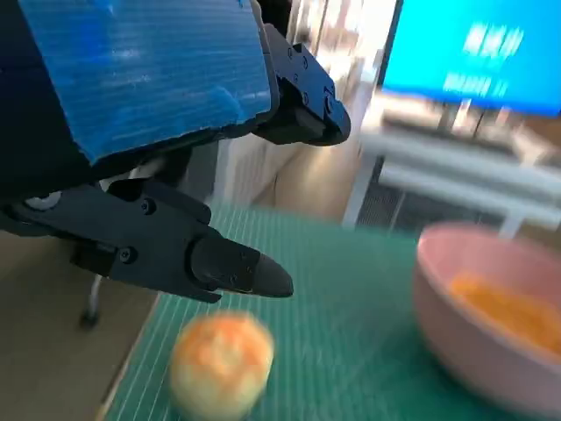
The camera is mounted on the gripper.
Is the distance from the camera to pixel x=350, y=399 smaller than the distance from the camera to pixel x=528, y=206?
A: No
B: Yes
B
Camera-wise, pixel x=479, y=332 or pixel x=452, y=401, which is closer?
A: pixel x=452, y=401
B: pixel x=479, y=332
B
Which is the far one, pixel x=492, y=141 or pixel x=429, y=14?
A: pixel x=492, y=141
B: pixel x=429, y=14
A
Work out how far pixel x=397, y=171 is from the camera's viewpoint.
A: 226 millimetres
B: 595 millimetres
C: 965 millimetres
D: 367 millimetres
C
